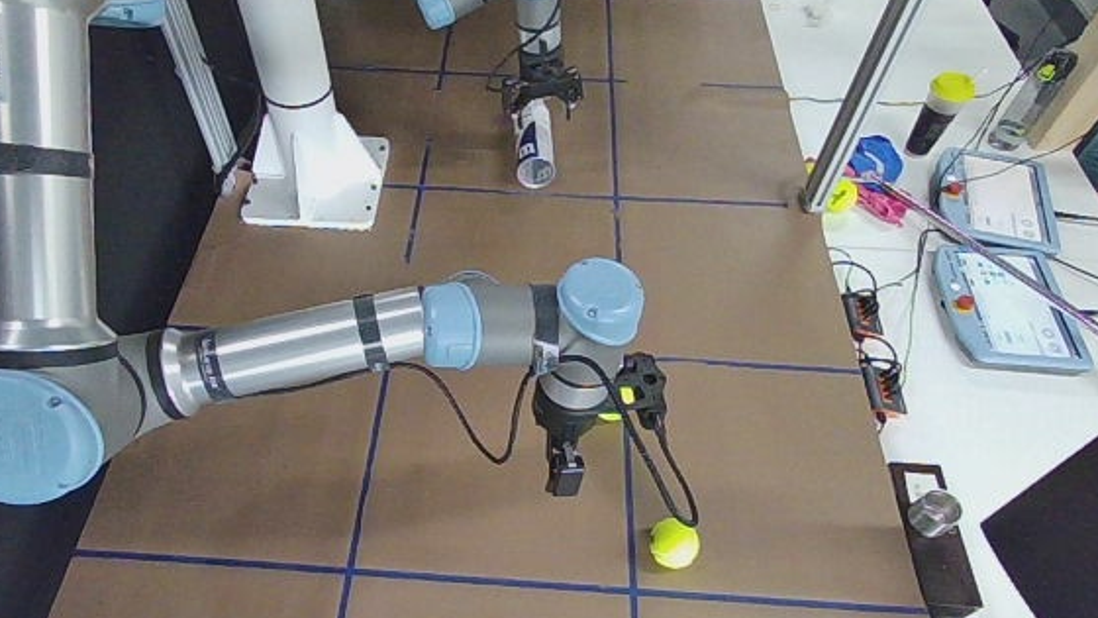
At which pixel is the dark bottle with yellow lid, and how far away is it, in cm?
(948, 91), 156.0 cm
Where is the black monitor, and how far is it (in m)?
(1057, 534), 0.881 m
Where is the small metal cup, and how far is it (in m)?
(932, 515), 1.074 m
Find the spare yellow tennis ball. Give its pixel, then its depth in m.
(842, 195), 1.551 m
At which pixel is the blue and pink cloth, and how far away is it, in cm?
(879, 155), 167.7 cm
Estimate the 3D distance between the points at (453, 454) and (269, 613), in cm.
34.5
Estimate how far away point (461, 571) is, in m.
1.021
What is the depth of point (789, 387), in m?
1.201
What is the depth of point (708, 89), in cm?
166.9
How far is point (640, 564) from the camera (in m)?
1.030
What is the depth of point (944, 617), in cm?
106.0
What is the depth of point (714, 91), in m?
1.659
